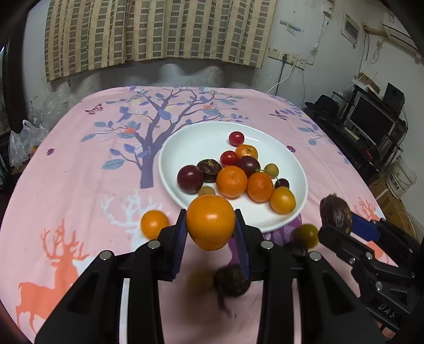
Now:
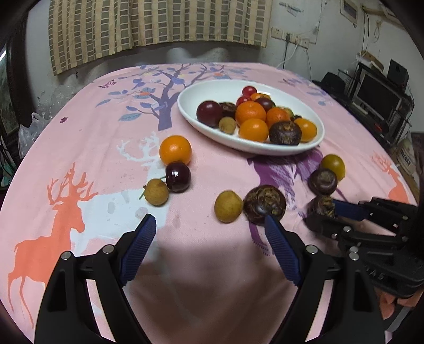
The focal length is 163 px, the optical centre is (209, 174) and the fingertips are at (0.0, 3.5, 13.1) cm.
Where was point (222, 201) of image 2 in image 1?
[192, 282]
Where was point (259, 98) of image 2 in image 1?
[243, 156]
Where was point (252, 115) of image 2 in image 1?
[233, 185]
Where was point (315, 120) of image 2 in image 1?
[299, 181]
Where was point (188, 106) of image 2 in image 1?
[169, 166]
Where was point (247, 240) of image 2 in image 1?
[214, 309]
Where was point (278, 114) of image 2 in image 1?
[259, 183]
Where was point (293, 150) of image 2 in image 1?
[269, 230]
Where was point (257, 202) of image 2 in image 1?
[225, 282]
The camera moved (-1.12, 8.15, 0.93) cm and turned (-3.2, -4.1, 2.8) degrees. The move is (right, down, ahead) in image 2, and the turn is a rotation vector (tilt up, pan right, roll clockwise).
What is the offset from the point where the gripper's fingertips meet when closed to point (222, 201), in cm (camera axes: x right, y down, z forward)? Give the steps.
Match in image 1: (192, 282)
Lens distortion: too large to triangulate
Depth by eye: about 13.9 cm
Right of the camera = (x - centre x) * depth / focal length = (222 - 209) * 13.9 / 163 = 1.1 cm
Down from the camera = (y - centre y) * depth / focal length = (201 - 174) * 13.9 / 163 = 2.3 cm
Offset = (right, down, depth) - fingertips = (1.1, 2.3, 13.9) - (0.0, 3.5, 13.1) = (1.1, -1.2, 0.8) cm
If I closed now, would that point be between the fingertips? maybe
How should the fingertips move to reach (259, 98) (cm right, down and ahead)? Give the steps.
Match in image 1: (243, 156)
Lens distortion: too large to triangulate
Depth by eye: about 24.0 cm
Right of the camera: about 8.1 cm
Down from the camera: about -12.5 cm
Offset = (right, down, depth) - fingertips = (8.1, -12.5, 24.0) - (0.0, 3.5, 13.1) = (8.1, -16.0, 10.9) cm
If I closed now, would that point be between the fingertips? no
